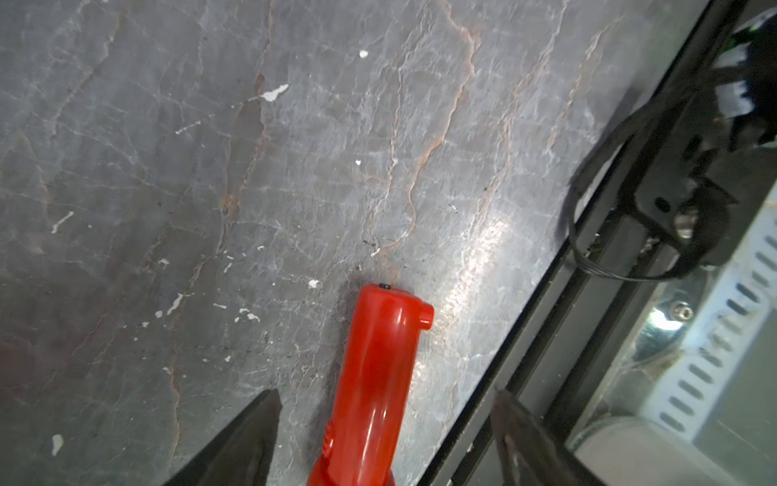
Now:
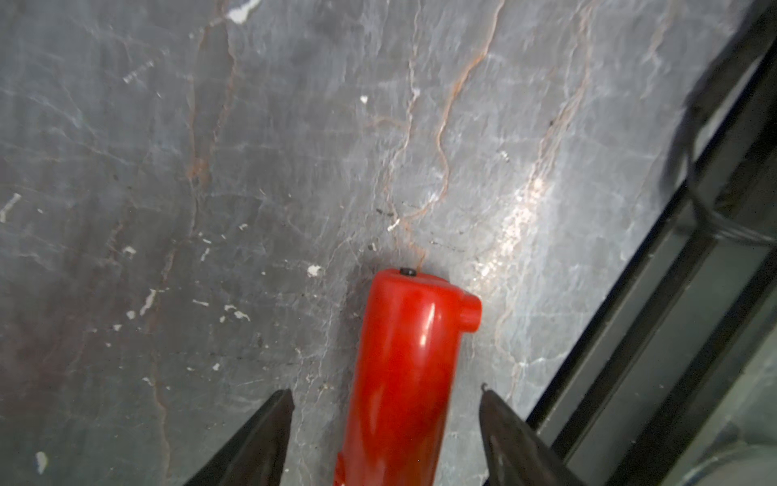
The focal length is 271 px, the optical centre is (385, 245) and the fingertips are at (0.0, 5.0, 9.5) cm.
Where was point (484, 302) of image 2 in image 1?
[438, 311]
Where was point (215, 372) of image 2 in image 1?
[227, 363]
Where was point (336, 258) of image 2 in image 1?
[331, 275]
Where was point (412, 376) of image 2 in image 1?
[385, 367]
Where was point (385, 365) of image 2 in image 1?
[365, 358]
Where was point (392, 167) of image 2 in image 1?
[376, 211]
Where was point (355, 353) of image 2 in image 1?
[341, 349]
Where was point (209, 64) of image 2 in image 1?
[245, 127]
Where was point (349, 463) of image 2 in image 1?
[334, 439]
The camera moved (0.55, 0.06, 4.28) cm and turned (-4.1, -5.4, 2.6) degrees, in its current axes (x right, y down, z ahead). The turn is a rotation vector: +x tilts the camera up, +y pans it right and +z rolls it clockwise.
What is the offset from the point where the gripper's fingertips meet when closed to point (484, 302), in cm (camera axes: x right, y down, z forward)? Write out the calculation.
Match in image 1: (438, 311)
Lens distortion: small
Without the rotation = (438, 311) rotated by (4.1, 5.4, -2.6) degrees = (467, 289)
Disparity in x = 467 - 484 = -17 px
Pixels from centre = 467 - 385 = 82 px
Depth = (focal length · move right - pixels from centre · move ahead) / disparity = (271 · 0.55 - 82 · 4.28) / (-17) = (149.05 - 350.96) / (-17) = -201.91 / (-17) = 11.9 cm
Right of the camera ≈ 4.3 cm
Down from the camera ≈ 2.3 cm
From the fingertips = (right, down, depth) - fingertips = (4.3, 2.3, 11.9) - (0.0, 5.0, 9.5) = (4.3, -2.7, 2.4) cm
Between the fingers? no
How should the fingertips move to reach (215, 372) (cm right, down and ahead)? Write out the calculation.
Match in image 1: (227, 363)
Lens distortion: small
Without the rotation = (227, 363) rotated by (4.1, 5.4, -2.6) degrees = (268, 342)
Disparity in x = 268 - 215 = 53 px
Pixels from centre = 268 - 385 = -117 px
Depth = (focal length · move right - pixels from centre · move ahead) / disparity = (271 · 0.55 - (-117) · 4.28) / 53 = (149.05 - (-500.76)) / 53 = 649.81 / 53 = 12.3 cm
Right of the camera ≈ -7.7 cm
Down from the camera ≈ 5.4 cm
From the fingertips = (right, down, depth) - fingertips = (-7.7, 5.4, 12.3) - (0.0, 5.0, 9.5) = (-7.7, 0.4, 2.8) cm
Between the fingers? no
